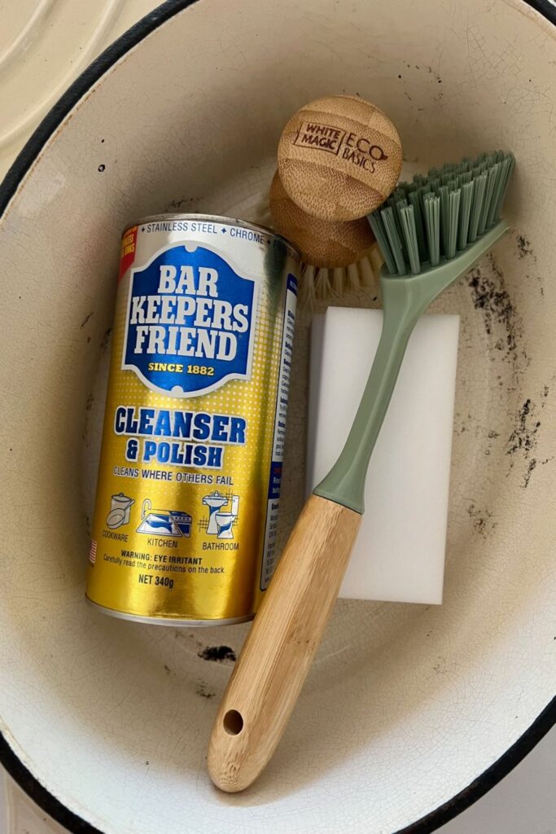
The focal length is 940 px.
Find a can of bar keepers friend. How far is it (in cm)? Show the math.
Pixel: (194, 421)
Endpoints: (173, 625), (213, 217)
Span in pixels = sqrt((213 - 173)^2 + (625 - 217)^2) = 410 px
Real span: about 16.6 cm
Depth = focal length * real span / span in pixels = 940 * 16.6 / 410 = 38.1 cm
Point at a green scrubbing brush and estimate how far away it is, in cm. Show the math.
Pixel: (334, 512)
Endpoints: (223, 787), (468, 162)
Span in pixels = sqrt((468 - 223)^2 + (787 - 162)^2) = 671 px
Real span: about 27.1 cm
Depth = focal length * real span / span in pixels = 940 * 27.1 / 671 = 38.0 cm
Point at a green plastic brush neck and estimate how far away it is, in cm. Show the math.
Pixel: (388, 366)
Endpoints: (331, 498), (501, 221)
Span in pixels = sqrt((501 - 331)^2 + (498 - 221)^2) = 325 px
Real span: about 13.7 cm
Depth = focal length * real span / span in pixels = 940 * 13.7 / 325 = 39.6 cm
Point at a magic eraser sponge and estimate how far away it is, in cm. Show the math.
Pixel: (396, 449)
Endpoints: (374, 312), (407, 599)
Span in pixels = sqrt((407 - 374)^2 + (599 - 312)^2) = 289 px
Real span: about 12.9 cm
Depth = focal length * real span / span in pixels = 940 * 12.9 / 289 = 42.0 cm
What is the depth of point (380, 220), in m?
0.395
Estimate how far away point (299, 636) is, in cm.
36.8
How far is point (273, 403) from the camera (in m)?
0.396
